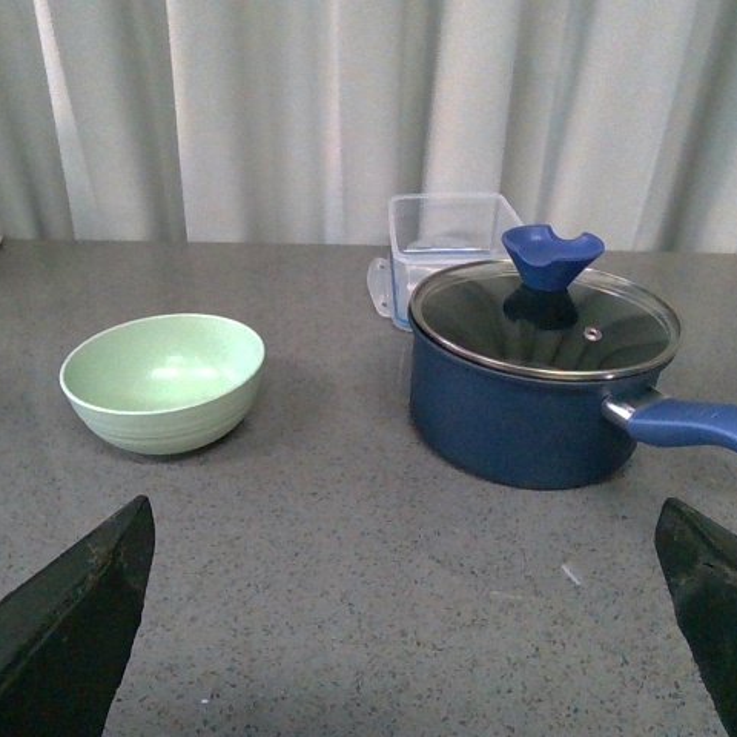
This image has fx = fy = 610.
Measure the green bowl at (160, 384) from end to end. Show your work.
Real size ~ 12.5 cm
Edge pixels: (60, 383), (258, 383)
Size in pixels = 258 - 60 = 198 px
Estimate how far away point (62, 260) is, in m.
0.736
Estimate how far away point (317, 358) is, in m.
0.521
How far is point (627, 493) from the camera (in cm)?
37.5
